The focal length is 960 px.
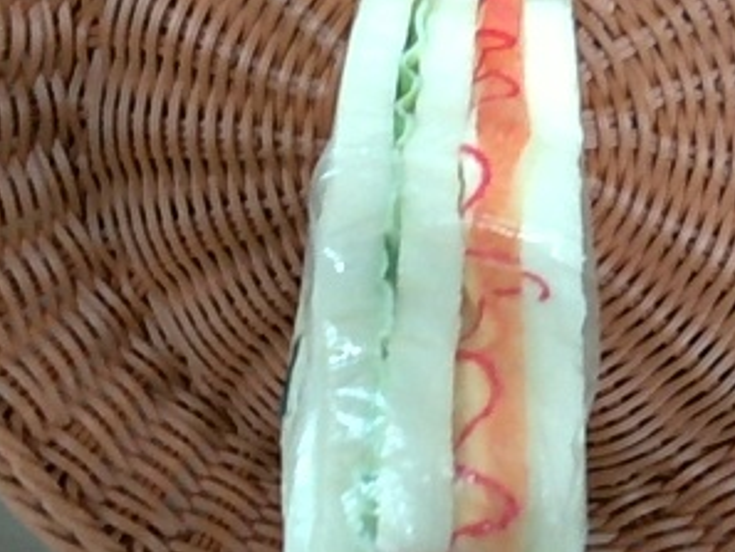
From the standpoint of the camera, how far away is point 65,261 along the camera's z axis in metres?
0.26

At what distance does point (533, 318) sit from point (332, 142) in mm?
56

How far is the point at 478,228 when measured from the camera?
0.590 ft

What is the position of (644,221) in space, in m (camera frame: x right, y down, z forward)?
(0.073, -0.014, 0.246)

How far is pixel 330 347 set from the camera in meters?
0.17

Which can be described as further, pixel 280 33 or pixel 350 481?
pixel 280 33

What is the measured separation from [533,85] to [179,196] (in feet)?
0.34

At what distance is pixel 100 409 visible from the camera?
0.26 meters

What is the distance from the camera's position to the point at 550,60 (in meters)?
0.20

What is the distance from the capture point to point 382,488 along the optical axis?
15.5 cm

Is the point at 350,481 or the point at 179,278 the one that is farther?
the point at 179,278

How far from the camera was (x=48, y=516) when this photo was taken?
24.2cm

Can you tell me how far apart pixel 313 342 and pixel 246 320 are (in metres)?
0.09

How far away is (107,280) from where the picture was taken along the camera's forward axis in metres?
0.27

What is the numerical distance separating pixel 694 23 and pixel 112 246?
163mm

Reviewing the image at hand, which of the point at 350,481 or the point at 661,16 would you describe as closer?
the point at 350,481

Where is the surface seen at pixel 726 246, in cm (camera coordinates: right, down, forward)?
(9.4, -0.8, 24.5)

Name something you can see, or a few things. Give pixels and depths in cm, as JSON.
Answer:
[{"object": "sandwich", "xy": [444, 315], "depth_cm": 17.1}, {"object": "basket", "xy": [25, 65], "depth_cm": 24.9}]
